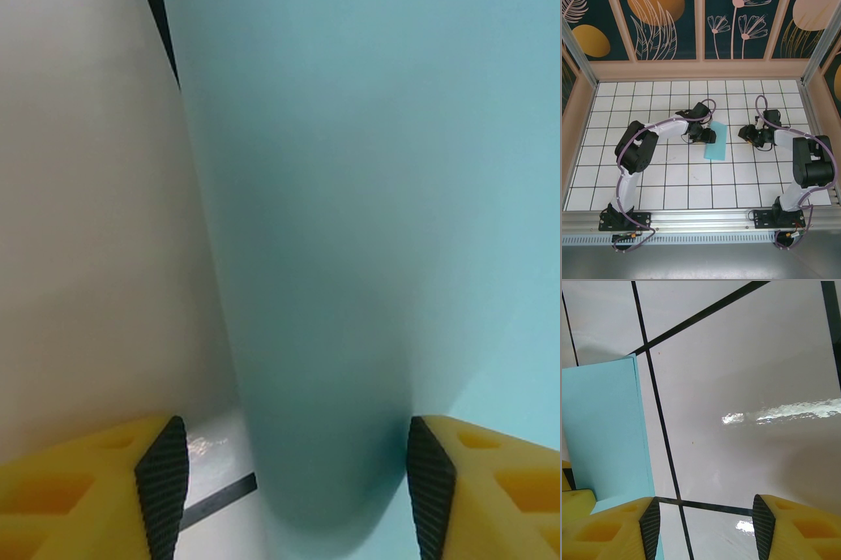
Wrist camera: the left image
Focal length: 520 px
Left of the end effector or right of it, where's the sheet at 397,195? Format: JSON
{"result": "right"}
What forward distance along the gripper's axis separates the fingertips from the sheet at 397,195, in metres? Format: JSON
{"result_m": 0.025}
